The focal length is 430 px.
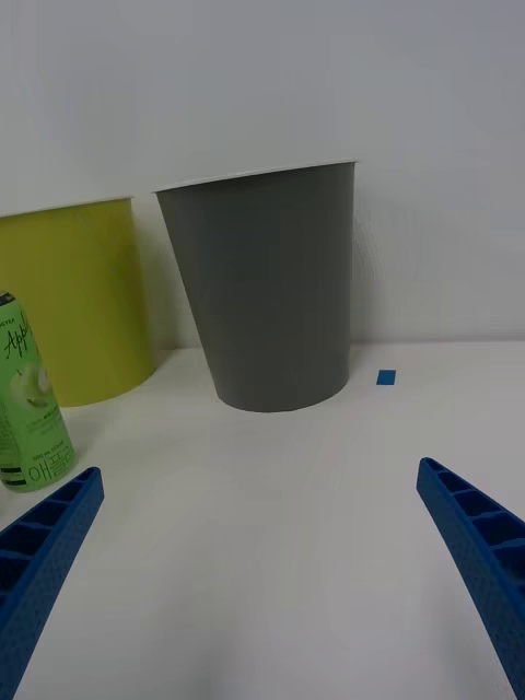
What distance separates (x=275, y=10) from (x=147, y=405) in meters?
0.451

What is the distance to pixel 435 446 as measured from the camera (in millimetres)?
353

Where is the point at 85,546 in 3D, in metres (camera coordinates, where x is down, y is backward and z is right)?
(0.139, -0.303, -0.125)

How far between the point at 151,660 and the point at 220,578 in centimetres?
5.6

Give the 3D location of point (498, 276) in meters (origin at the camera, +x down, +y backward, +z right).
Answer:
(-0.088, -0.501, 0.279)

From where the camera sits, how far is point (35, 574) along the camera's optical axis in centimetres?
10.4

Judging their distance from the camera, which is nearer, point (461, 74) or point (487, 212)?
point (461, 74)

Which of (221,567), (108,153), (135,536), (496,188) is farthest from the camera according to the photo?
(108,153)

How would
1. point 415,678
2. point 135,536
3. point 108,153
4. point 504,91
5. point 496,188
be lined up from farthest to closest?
point 108,153, point 496,188, point 504,91, point 135,536, point 415,678

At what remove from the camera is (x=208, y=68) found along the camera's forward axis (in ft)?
1.607

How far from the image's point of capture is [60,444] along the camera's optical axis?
1.248ft

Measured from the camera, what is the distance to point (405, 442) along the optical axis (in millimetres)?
363

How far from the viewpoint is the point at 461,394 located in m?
0.422

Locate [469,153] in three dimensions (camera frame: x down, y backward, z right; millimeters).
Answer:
(-213, -457, 224)

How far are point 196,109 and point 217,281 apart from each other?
260 millimetres

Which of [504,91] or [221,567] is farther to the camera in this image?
[504,91]

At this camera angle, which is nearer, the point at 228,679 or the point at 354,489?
the point at 228,679

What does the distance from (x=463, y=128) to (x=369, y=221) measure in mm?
133

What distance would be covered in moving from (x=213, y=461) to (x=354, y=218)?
0.331 meters

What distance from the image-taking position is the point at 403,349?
0.543 meters

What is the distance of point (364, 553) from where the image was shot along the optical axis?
26.4 centimetres

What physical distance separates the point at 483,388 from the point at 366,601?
10.62 inches

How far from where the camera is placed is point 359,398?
0.444m
